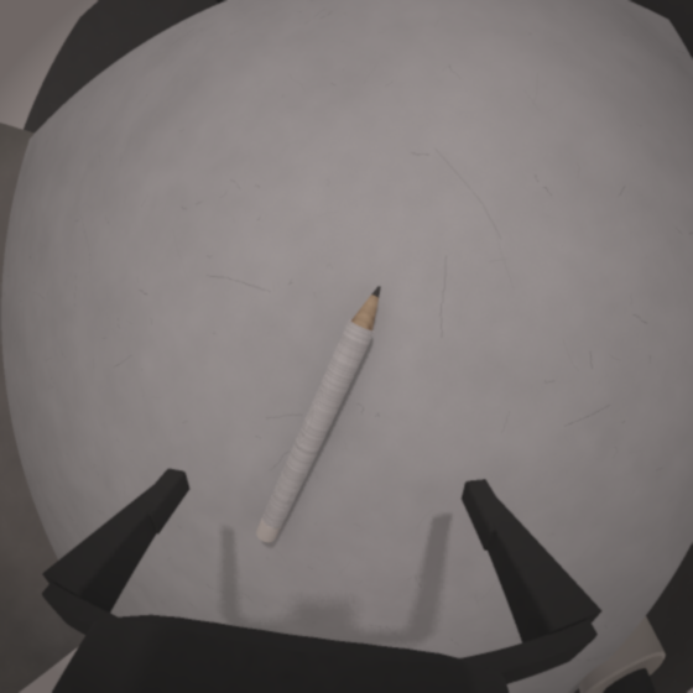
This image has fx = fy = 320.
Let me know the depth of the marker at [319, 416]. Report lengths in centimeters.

I'd estimate 13.4 cm.

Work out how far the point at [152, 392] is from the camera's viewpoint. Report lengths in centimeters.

About 17.4 cm.

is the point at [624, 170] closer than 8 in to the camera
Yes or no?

Yes.

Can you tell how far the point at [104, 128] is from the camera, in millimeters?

The depth is 177 mm.

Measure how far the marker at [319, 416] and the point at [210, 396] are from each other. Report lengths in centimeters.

The distance is about 6.8 cm.

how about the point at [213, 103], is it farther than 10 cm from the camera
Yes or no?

Yes.

